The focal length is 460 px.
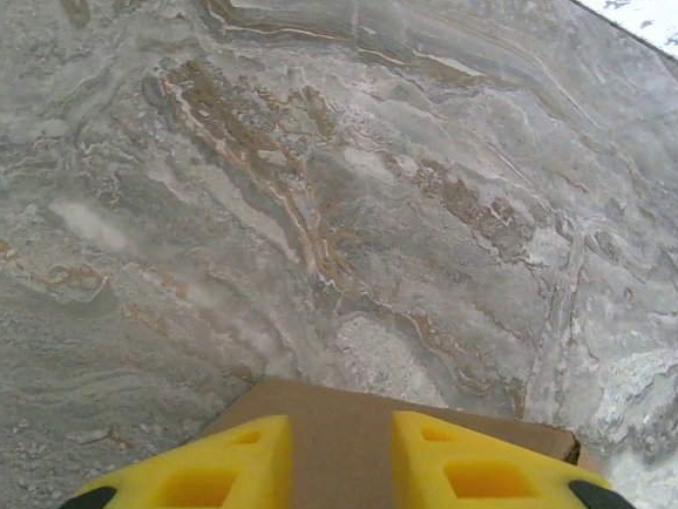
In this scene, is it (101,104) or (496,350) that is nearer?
(101,104)

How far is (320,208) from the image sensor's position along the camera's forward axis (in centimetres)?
26.3

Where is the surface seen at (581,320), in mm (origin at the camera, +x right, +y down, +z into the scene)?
(199, 55, 378)

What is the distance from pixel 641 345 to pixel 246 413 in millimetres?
387

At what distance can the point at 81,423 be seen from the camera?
0.189 metres

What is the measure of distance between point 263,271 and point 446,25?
0.752ft

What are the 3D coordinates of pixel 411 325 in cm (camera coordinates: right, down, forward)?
(4.5, 4.4, 28.6)

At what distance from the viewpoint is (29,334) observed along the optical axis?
0.603 feet

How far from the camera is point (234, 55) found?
0.805 feet

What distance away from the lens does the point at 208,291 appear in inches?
8.82

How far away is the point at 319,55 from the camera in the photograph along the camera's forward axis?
0.274m

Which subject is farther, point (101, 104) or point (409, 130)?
point (409, 130)

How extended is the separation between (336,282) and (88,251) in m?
0.126

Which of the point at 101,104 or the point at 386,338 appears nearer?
the point at 101,104

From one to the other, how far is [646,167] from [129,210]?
482mm

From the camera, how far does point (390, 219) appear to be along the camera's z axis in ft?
0.943

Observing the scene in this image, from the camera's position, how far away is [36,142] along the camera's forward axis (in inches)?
7.61
